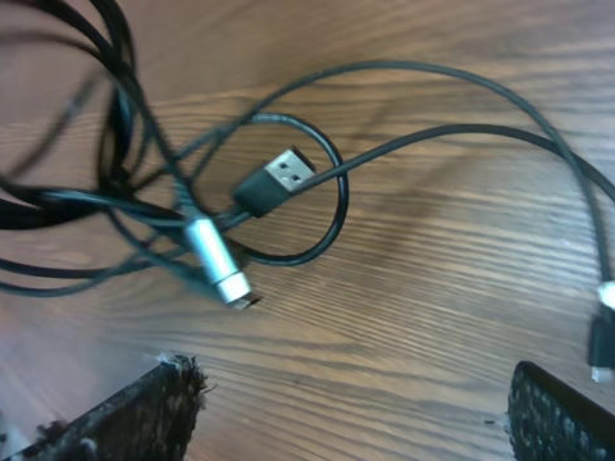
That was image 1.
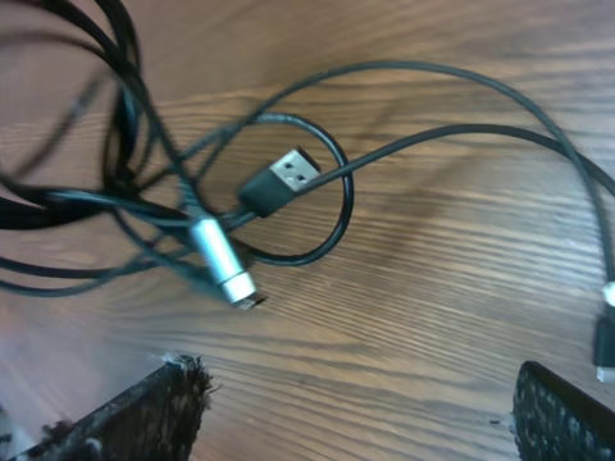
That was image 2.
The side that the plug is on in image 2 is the right.
